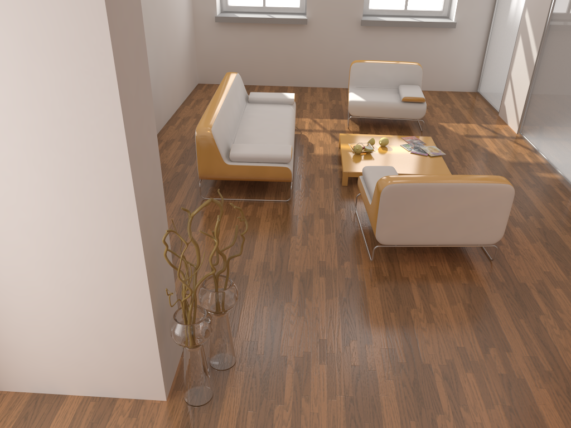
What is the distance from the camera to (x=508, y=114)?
6250mm

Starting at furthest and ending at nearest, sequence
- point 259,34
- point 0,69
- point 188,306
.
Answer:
1. point 259,34
2. point 188,306
3. point 0,69

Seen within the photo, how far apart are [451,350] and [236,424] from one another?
1295mm

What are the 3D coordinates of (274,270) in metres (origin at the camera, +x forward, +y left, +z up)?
(3.49, 0.08, -0.40)

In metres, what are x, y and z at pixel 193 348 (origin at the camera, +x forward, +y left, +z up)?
(2.28, 0.42, -0.62)

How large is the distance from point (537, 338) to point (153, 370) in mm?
2204

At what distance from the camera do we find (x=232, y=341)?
2.67m

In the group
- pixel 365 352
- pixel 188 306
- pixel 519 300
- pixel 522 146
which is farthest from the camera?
pixel 522 146

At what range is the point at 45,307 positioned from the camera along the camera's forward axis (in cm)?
225

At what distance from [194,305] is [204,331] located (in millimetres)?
129

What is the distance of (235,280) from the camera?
339 centimetres

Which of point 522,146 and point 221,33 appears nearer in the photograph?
point 522,146

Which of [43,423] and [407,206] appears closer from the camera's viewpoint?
[43,423]

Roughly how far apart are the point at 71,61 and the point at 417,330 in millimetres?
2349

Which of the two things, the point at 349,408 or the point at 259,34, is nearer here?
the point at 349,408

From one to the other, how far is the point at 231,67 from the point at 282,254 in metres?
4.73

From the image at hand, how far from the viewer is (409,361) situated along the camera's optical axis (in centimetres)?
277

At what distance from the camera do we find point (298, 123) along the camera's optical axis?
6163mm

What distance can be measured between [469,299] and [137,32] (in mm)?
2563

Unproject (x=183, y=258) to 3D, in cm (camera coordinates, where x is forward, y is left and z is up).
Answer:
(218, 45, -20)

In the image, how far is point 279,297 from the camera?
323cm

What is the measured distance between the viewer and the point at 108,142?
5.98 ft

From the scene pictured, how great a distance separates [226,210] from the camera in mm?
4232
